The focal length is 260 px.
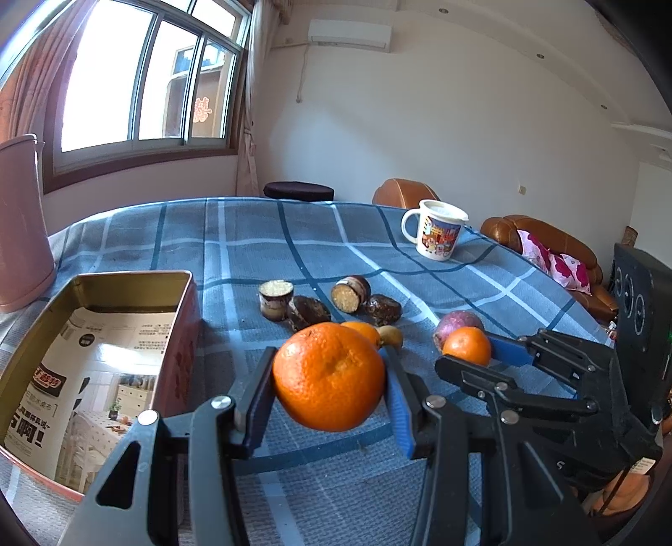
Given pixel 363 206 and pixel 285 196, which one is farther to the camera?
pixel 285 196

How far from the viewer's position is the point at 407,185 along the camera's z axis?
4.654 ft

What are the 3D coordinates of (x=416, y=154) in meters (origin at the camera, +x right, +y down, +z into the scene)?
(0.850, -1.283, 2.144)

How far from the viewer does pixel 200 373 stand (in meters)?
0.169

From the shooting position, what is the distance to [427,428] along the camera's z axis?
68mm

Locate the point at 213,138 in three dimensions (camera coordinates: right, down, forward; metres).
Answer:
(-0.950, -1.233, 1.711)

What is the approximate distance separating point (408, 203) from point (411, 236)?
0.938m

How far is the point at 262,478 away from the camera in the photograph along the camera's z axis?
0.361ft

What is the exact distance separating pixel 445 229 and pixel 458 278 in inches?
3.62

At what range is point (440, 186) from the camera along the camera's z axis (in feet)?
7.402

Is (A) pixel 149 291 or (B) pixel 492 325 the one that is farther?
(B) pixel 492 325

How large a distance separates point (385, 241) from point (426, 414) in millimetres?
434

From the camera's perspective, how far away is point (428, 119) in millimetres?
1953

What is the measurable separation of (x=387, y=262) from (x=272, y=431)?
325mm

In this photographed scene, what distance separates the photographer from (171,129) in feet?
4.098

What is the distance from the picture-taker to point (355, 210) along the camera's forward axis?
0.484m

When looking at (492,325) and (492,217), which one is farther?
(492,217)
